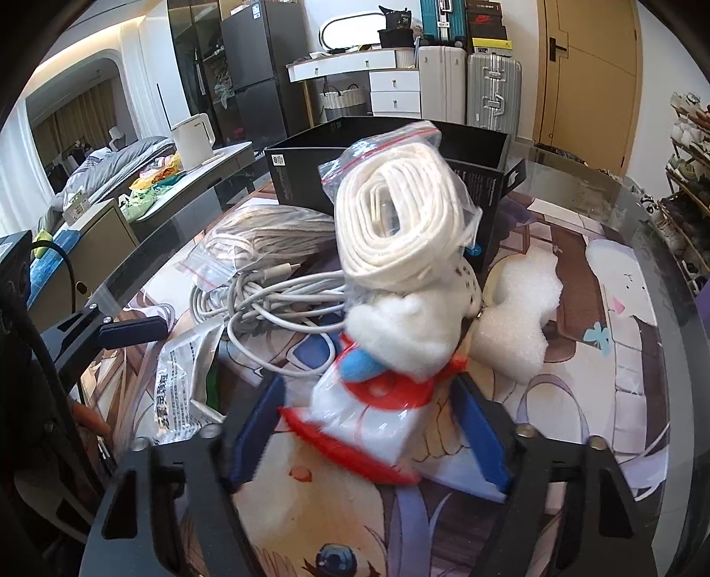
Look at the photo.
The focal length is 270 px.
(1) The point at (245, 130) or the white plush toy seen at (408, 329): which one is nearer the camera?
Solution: The white plush toy seen at (408, 329)
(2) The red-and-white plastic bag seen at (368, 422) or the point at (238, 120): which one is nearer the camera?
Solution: The red-and-white plastic bag seen at (368, 422)
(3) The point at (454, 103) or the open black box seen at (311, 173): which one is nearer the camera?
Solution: The open black box seen at (311, 173)
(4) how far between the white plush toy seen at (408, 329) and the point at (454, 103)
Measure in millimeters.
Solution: 1867 mm
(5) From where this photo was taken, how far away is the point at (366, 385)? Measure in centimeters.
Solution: 10.3 cm
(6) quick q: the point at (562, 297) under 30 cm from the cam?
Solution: Yep
